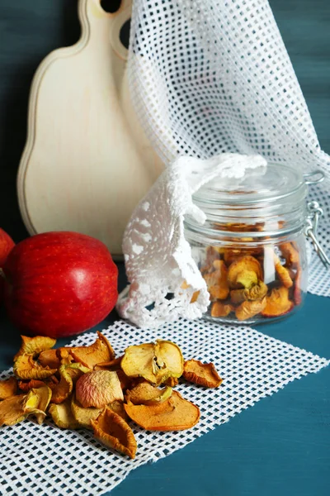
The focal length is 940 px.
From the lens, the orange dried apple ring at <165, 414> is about 607 mm away.
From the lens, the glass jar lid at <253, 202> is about 696 mm away.
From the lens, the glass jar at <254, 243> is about 706 mm away.
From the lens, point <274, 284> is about 711 mm away.
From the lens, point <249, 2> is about 742 mm away.
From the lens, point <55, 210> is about 831 mm away.
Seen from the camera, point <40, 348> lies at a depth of 677 mm.
